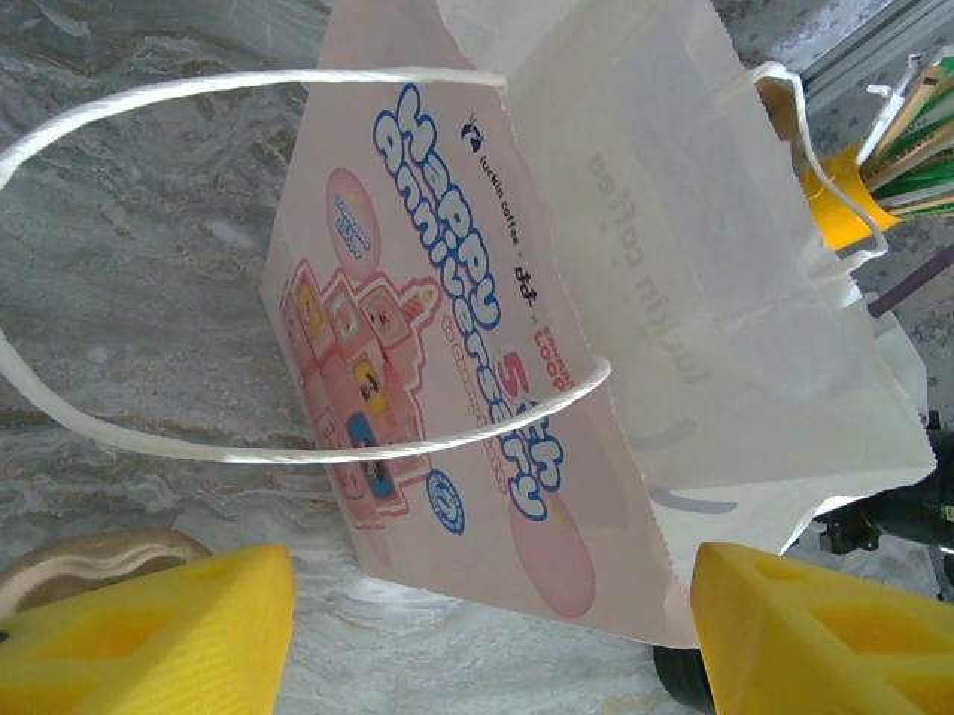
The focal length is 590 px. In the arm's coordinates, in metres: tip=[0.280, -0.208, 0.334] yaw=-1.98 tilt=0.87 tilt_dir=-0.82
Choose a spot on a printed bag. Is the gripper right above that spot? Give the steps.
Printed bag: at (596, 297)
Spot straight below the gripper: (279, 561)
Offset right in the image: about 0.109 m
Offset up in the image: about 0.119 m
Image right, in the arm's axes = (cos(yaw), sin(yaw)) = (cos(-1.98), sin(-1.98)) = (-0.398, -0.917)
Image up, in the arm's axes = (-sin(yaw), cos(yaw)) = (0.917, -0.398)
Move = offset right * image right + offset up * image up = 0.109 * (-0.398, -0.917) + 0.119 * (0.917, -0.398) = (0.066, -0.147) m
New position = tip + move = (0.280, -0.208) + (0.066, -0.147) = (0.346, -0.355) m
Distance to move = sqrt(0.066^2 + (-0.147)^2) = 0.161 m
Lined up (within 0.02 m)? 0.161 >= 0.02, so no
